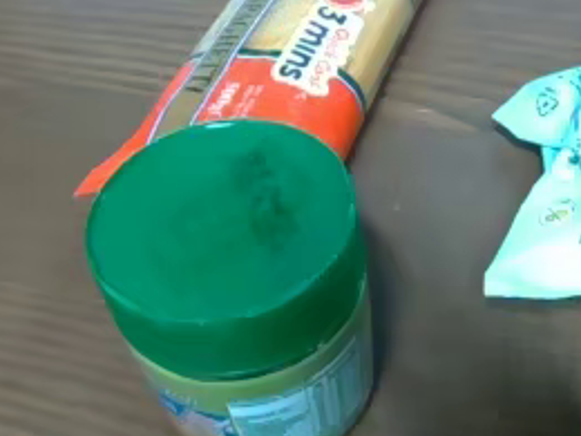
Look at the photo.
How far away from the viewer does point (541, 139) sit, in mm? roughly 272 mm
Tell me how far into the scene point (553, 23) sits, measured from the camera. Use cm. roughly 34.6 cm
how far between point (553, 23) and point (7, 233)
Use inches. roughly 10.4 in
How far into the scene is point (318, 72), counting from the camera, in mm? roughly 286 mm
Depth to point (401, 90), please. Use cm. roughly 32.6 cm
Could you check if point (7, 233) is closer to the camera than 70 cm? yep
